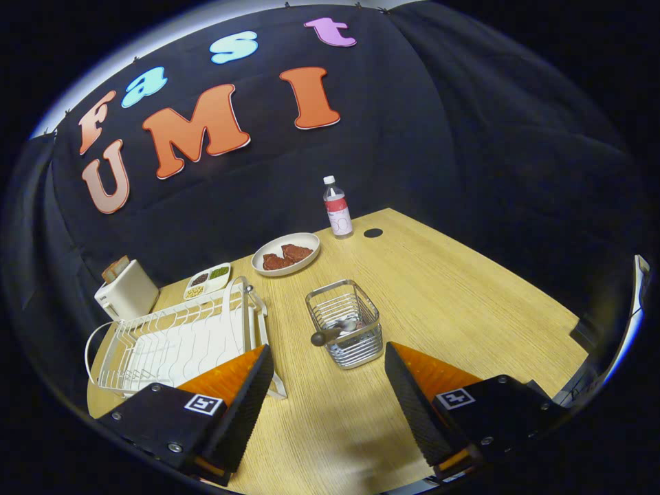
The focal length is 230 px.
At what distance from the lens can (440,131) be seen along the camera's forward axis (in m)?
0.663

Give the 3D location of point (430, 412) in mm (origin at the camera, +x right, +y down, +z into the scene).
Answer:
(41, 74, 58)

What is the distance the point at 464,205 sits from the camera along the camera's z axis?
79.0 centimetres

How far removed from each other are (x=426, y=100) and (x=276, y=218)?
0.749 metres

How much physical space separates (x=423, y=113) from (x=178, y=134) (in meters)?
0.845

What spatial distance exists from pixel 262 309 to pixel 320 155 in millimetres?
553

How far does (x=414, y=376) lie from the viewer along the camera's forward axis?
3.56 inches

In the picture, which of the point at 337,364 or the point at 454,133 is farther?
the point at 454,133

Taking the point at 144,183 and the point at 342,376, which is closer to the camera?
the point at 342,376

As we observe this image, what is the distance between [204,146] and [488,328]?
2.825 ft

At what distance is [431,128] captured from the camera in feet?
2.151

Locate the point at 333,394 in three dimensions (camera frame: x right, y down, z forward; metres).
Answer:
(0.005, 0.211, 0.226)

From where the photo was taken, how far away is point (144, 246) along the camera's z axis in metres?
0.647

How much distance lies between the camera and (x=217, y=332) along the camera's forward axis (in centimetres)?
36.5

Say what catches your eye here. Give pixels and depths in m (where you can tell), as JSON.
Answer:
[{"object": "white wire dish rack", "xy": [180, 339]}, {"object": "water bottle", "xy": [337, 207]}, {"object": "white toaster", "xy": [126, 289]}, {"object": "wooden table", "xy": [468, 302], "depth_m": 0.302}, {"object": "small wire basket", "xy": [345, 322]}]

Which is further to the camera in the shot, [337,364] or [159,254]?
[159,254]

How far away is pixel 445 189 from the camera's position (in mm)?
785

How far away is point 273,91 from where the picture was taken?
20.91 inches
